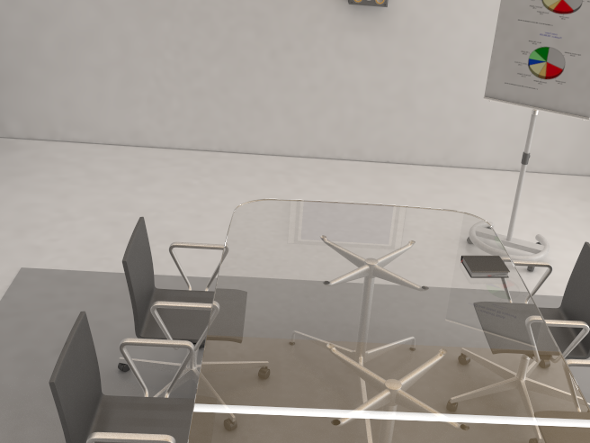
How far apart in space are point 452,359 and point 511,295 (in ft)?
1.99

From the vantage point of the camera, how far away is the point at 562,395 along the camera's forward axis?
280 cm

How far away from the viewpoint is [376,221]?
4.00 metres

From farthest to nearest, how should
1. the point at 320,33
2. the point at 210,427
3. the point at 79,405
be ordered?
the point at 320,33 → the point at 79,405 → the point at 210,427

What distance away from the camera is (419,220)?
4048 millimetres

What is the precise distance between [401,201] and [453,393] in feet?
11.0

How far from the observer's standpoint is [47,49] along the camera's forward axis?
635 cm

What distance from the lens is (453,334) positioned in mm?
3116

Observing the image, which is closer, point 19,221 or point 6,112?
point 19,221

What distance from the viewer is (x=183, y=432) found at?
296 cm

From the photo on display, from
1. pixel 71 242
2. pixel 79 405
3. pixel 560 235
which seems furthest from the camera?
pixel 560 235

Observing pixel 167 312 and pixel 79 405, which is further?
pixel 167 312

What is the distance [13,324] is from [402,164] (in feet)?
11.8

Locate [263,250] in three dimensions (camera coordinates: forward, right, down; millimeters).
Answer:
(3645, -144, 133)

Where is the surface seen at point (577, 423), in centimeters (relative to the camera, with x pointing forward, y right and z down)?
(267, 96, 69)

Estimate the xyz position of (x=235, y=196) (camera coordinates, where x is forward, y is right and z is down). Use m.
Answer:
(5.91, -0.44, -0.18)

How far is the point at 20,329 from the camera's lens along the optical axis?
13.9 ft

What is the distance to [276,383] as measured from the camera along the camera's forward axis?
2775 millimetres

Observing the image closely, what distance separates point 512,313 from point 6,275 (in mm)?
2939

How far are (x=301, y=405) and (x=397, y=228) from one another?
4.86ft

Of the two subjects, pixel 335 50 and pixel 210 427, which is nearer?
pixel 210 427

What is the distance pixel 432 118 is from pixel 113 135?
104 inches

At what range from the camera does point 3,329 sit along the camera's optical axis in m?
4.21
